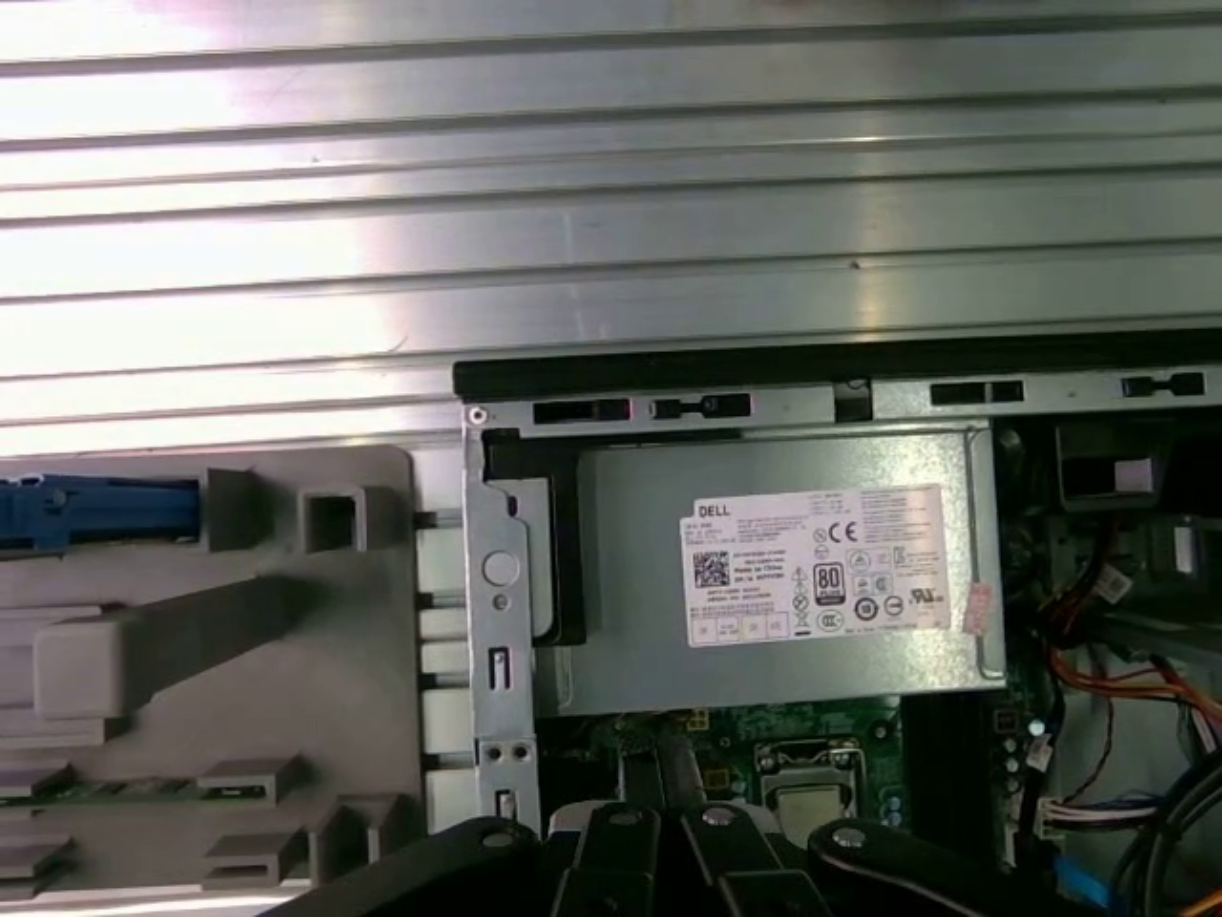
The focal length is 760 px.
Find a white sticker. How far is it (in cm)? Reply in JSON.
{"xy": [808, 564], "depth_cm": 21.8}
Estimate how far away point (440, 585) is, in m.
0.373
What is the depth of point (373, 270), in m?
0.378
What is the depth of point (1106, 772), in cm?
35.3
